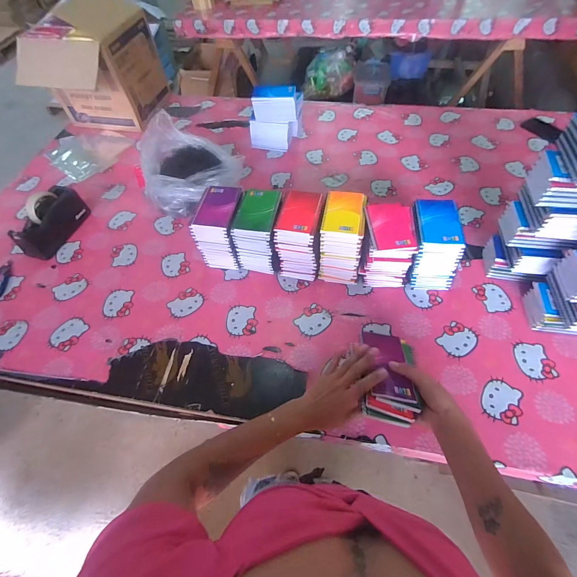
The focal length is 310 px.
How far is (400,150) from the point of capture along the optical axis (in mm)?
1090

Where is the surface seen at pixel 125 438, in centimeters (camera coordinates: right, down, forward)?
(-78.7, 72.5, 149.6)

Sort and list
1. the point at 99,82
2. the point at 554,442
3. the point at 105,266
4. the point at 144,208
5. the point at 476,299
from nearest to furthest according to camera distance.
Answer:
the point at 554,442
the point at 476,299
the point at 105,266
the point at 144,208
the point at 99,82

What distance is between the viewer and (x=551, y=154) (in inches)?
22.81

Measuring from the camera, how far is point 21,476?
56.38 inches

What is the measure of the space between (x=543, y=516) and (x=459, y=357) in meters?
1.15

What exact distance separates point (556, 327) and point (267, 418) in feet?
2.09

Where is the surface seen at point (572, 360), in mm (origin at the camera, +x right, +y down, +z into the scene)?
(620, 156, 674)

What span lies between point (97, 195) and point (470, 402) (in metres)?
1.22

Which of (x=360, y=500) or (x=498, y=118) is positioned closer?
(x=360, y=500)

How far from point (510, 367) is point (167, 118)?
112.4 cm

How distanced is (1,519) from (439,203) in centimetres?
212.3

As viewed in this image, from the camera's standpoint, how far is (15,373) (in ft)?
2.31

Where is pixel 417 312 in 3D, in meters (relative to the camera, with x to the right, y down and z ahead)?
(0.306, 0.056, 0.733)

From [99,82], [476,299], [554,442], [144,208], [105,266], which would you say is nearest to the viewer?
[554,442]

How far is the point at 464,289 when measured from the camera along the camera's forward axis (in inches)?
30.19

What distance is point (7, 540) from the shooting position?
1.32m

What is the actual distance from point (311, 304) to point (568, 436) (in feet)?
1.84

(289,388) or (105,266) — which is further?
(105,266)

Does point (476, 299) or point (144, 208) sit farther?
point (144, 208)

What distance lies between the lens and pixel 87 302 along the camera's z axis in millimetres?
799

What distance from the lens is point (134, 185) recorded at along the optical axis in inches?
41.72

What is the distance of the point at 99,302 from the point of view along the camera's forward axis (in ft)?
2.60
